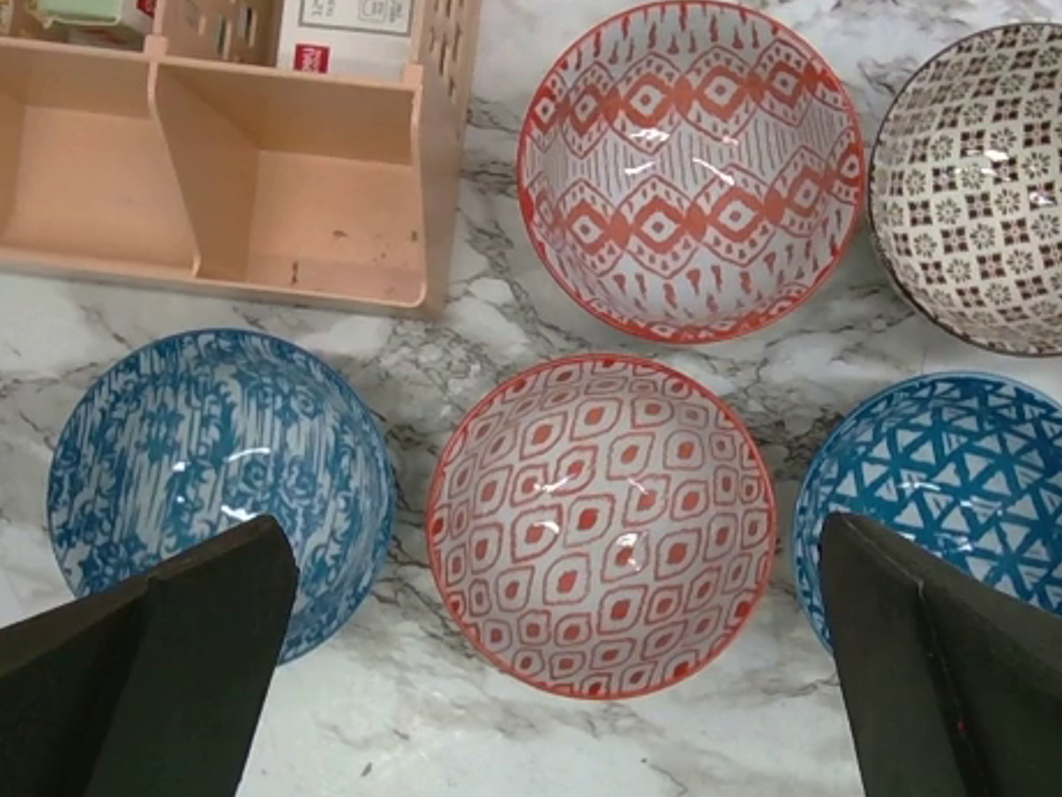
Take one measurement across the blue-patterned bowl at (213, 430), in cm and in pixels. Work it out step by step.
Real size ~ 11.7 cm
Opposite edges: (64, 431), (390, 533)
Apparent size = sqrt((390 - 64)**2 + (533 - 431)**2) = 342 px
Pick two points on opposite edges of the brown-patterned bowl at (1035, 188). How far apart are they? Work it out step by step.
Real size ~ 11.4 cm
Opposite edges: (1036, 26), (1036, 354)
Apparent size = 354 - 26 = 328 px
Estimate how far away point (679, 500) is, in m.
0.354
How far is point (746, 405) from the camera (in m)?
0.365
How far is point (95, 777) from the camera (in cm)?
9.0
